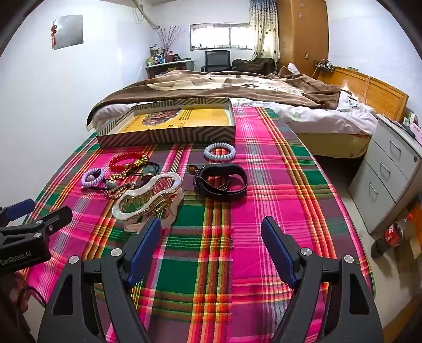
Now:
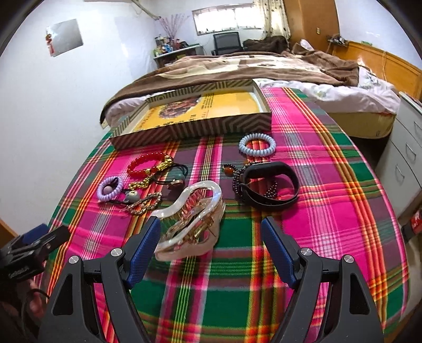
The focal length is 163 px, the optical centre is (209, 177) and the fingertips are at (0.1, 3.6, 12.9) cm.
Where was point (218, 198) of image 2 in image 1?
[177, 184]
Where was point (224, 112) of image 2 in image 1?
[197, 124]
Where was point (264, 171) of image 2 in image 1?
[219, 169]
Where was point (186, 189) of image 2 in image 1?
[154, 177]
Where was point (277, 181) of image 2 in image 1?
[230, 179]
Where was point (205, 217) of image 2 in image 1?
[165, 196]
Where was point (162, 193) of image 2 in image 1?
[136, 183]
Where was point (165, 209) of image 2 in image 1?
[136, 190]
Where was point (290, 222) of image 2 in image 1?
[237, 210]
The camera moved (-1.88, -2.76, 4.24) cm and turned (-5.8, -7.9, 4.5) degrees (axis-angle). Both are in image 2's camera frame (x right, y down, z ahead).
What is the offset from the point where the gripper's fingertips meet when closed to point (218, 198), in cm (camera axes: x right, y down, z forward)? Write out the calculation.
Match in image 1: (177, 184)
Lens distortion: small
Corrected for the turn = (177, 184) rotated by (5.8, 7.9, -4.5) degrees = (200, 169)
Disparity in y = 169 - 198 = -29 px
Pixels from centre = 169 - 177 = -8 px
Depth = (focal length * move down - pixels from centre * move ahead) / disparity = (163 * (-2.76) - (-8) * 4.24) / (-29) = (-449.88 - (-33.92)) / (-29) = -415.96 / (-29) = 14.3 cm
Right of the camera = (x - centre x) * depth / focal length = (218 - 209) * 14.3 / 163 = 0.8 cm
Down from the camera = (y - centre y) * depth / focal length = (198 - 177) * 14.3 / 163 = 1.8 cm
Offset = (right, down, depth) - fingertips = (0.8, 1.8, 14.3) - (0.1, 3.6, 12.9) = (0.7, -1.8, 1.4) cm
Is that point where the fingertips would close? no
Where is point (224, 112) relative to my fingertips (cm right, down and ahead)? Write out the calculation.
Match in image 1: (197, 124)
Lens distortion: small
Corrected for the turn = (197, 124) rotated by (5.8, 7.9, -4.5) degrees = (215, 105)
Disparity in x = 215 - 224 = -9 px, too small to triangulate
Depth ~ 32.3 cm
Right of the camera ~ 3.0 cm
Down from the camera ~ -13.6 cm
Offset = (right, down, depth) - fingertips = (3.0, -13.6, 32.3) - (0.1, 3.6, 12.9) = (2.9, -17.2, 19.4) cm
Is that point where the fingertips would close? no
